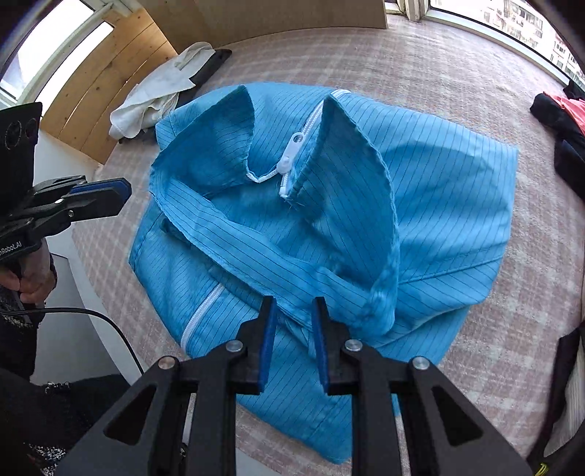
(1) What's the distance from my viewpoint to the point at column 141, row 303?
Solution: 230 millimeters
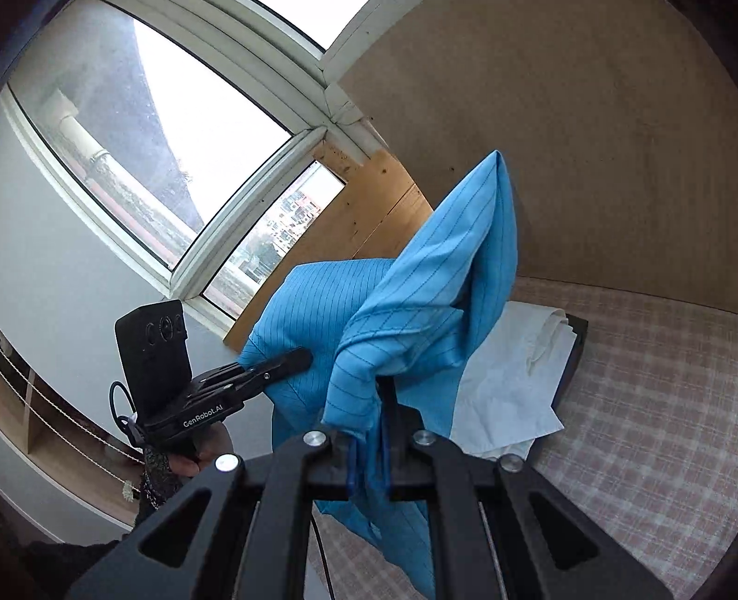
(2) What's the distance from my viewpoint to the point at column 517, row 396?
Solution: 272 millimeters
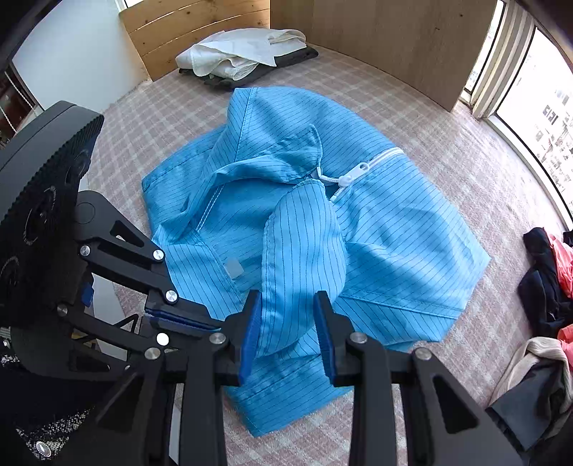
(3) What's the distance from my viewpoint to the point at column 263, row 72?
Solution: 317 millimeters
